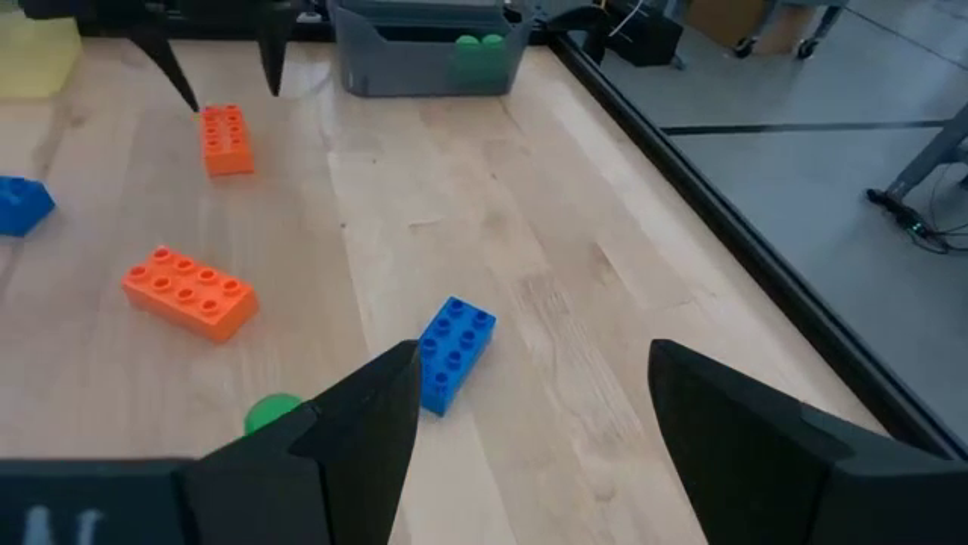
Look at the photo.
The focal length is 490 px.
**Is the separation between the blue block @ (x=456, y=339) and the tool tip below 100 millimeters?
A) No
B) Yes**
A

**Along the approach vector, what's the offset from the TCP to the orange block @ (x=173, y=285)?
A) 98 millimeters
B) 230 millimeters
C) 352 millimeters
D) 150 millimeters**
D

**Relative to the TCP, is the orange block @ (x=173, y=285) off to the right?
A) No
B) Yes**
A

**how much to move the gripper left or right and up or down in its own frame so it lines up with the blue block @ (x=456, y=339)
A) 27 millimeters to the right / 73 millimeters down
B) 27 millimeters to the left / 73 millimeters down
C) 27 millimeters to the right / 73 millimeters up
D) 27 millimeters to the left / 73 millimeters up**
B

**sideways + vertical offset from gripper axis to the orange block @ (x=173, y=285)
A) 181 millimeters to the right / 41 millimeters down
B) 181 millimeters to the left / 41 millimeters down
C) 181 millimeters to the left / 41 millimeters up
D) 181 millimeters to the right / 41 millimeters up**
B

